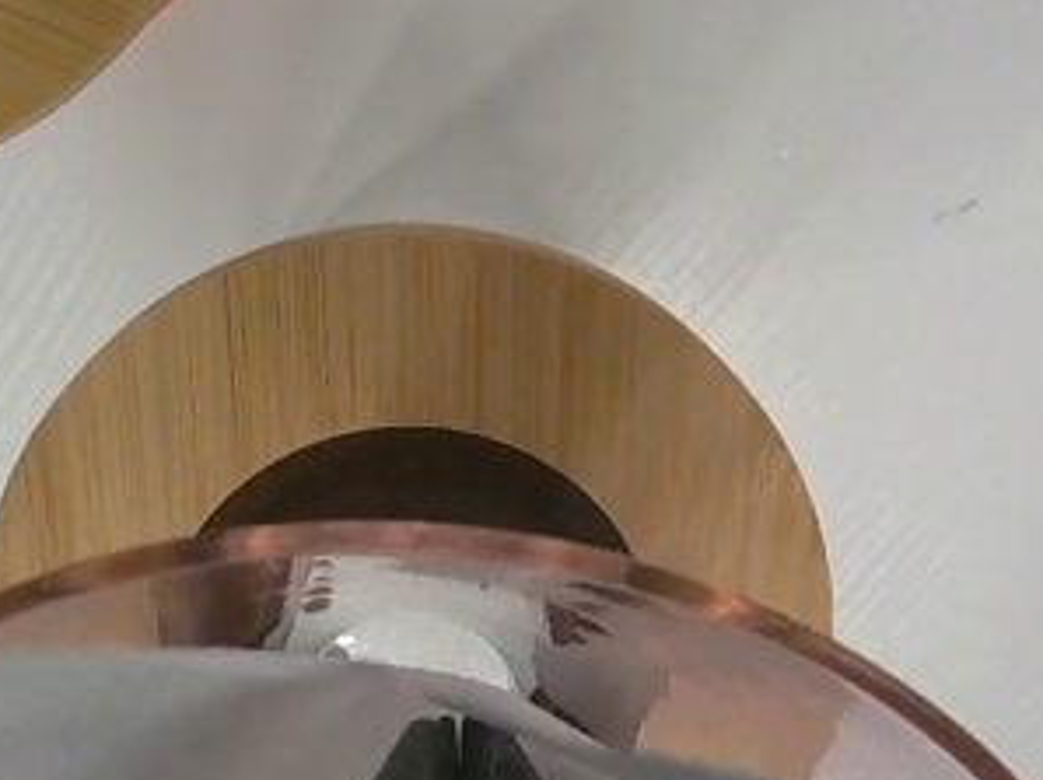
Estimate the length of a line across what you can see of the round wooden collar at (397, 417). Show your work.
Real size: about 9.7 cm
Edges: (58, 401), (778, 435)
Apparent size = sqrt((778 - 58)^2 + (435 - 401)^2) = 721 px
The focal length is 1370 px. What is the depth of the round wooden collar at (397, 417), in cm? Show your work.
Distance = focal length * real size / apparent size = 1370 * 9.7 / 721 = 18.4 cm
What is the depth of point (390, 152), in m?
0.306
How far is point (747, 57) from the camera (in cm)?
30.2
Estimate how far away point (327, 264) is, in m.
0.177
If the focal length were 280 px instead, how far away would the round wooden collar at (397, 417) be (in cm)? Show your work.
Distance = focal length * real size / apparent size = 280 * 9.7 / 721 = 3.8 cm
